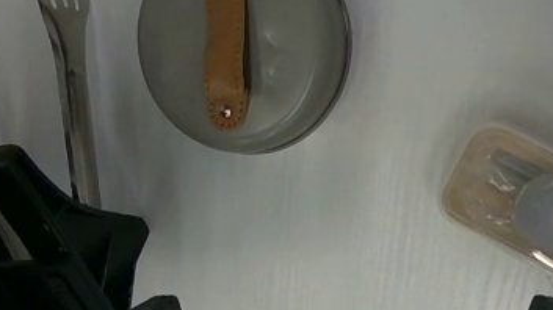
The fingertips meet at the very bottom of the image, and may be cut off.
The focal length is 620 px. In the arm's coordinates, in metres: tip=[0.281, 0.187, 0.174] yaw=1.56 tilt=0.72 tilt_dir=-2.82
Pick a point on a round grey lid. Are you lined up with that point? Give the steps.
Round grey lid: at (298, 25)
Where the gripper would land if it went straight down: (442, 212)
Offset right in the image ≈ -0.066 m
Offset up in the image ≈ 0.085 m
Image right, in the arm's axes = (cos(yaw), sin(yaw)) = (cos(1.56), sin(1.56)) = (0.011, 1.000)
Image up, in the arm's axes = (-sin(yaw), cos(yaw)) = (-1.000, 0.011)
Move = offset right · image right + offset up · image up = -0.066 · (0.011, 1.000) + 0.085 · (-1.000, 0.011) = (-0.086, -0.065) m
New position = tip + move = (0.281, 0.187) + (-0.086, -0.065) = (0.195, 0.122) m
Distance to move = √((-0.086)² + (-0.065)²) = 0.108 m
Lined up (within 0.02 m)? 0.108 ≥ 0.02, so no
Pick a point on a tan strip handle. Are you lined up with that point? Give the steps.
Tan strip handle: at (224, 85)
Where the gripper would land if it went straight down: (442, 212)
Offset right in the image ≈ -0.099 m
Offset up in the image ≈ 0.059 m
Image right, in the arm's axes = (cos(yaw), sin(yaw)) = (cos(1.56), sin(1.56)) = (0.011, 1.000)
Image up, in the arm's axes = (-sin(yaw), cos(yaw)) = (-1.000, 0.011)
Move = offset right · image right + offset up · image up = -0.099 · (0.011, 1.000) + 0.059 · (-1.000, 0.011) = (-0.060, -0.098) m
New position = tip + move = (0.281, 0.187) + (-0.060, -0.098) = (0.221, 0.089) m
Distance to move = √((-0.060)² + (-0.098)²) = 0.115 m
Lined up (within 0.02 m)? 0.115 ≥ 0.02, so no
